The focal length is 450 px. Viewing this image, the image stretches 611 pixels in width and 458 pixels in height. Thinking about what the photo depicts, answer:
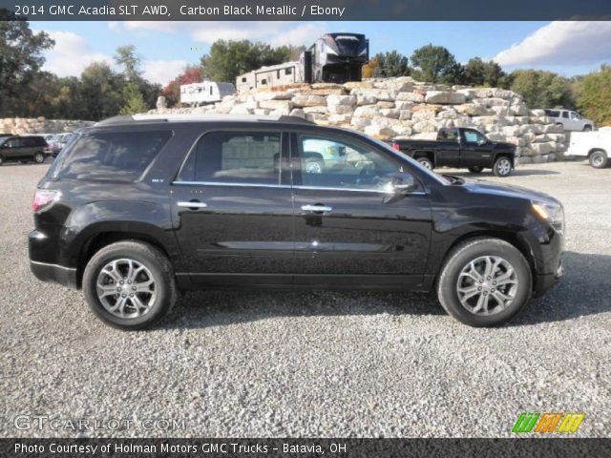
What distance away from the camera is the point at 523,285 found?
12.8 ft

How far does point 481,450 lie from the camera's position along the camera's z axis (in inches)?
96.3

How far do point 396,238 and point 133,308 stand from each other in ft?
7.74

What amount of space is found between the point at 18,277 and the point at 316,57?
2363 cm

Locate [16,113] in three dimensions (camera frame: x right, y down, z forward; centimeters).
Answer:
(-3686, -1481, 5762)

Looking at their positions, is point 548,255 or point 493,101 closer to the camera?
point 548,255

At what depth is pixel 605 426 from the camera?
2654mm

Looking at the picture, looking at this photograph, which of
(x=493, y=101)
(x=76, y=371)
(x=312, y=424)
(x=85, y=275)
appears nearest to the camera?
(x=312, y=424)

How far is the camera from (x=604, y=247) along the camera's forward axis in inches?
259

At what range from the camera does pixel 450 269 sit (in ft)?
12.9

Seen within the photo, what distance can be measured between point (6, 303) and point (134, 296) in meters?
1.66

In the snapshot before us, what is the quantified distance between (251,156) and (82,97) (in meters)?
73.8

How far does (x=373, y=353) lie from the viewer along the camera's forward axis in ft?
11.5

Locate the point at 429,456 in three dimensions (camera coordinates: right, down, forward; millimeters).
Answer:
(658, 1213, 2404)

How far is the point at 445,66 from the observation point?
2704 inches

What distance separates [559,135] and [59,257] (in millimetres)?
26886

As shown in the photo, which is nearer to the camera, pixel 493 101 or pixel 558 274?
pixel 558 274

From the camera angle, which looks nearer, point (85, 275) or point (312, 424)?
point (312, 424)

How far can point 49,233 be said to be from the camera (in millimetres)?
3938

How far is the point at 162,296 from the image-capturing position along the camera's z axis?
386 cm

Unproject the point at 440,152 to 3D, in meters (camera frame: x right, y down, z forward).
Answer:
(4.90, -2.79, 16.38)

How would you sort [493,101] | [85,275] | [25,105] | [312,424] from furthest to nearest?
[25,105], [493,101], [85,275], [312,424]

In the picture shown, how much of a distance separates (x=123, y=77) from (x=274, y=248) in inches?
3414
